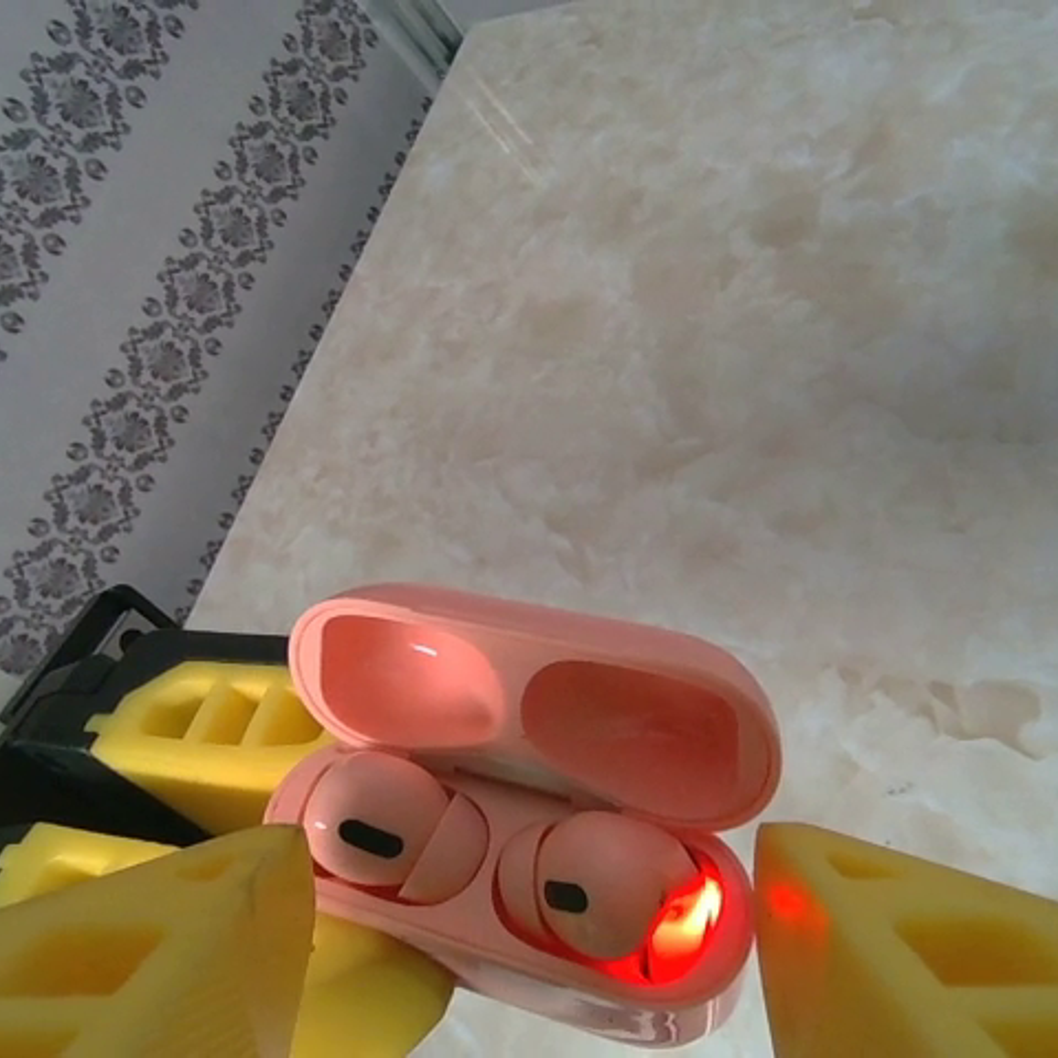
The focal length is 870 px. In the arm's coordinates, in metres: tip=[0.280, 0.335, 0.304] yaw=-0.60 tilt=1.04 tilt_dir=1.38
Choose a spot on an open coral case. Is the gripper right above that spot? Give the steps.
Open coral case: at (547, 710)
Where the gripper would land: (545, 868)
Error right in the image: about 0.001 m
Error up in the image: about 0.018 m
Image right, in the arm's axes = (cos(yaw), sin(yaw)) = (cos(-0.60), sin(-0.60)) = (0.825, -0.565)
Image up, in the arm's axes = (-sin(yaw), cos(yaw)) = (0.565, 0.825)
Move = error right * image right + error up * image up = 0.001 * (0.825, -0.565) + 0.018 * (0.565, 0.825) = (0.011, 0.014) m
Goal = tip + move = (0.280, 0.335) + (0.011, 0.014) = (0.291, 0.349) m
Distance to move = sqrt(0.011^2 + 0.014^2) = 0.018 m
Lined up (within 0.02 m)? 0.018 < 0.02, so yes
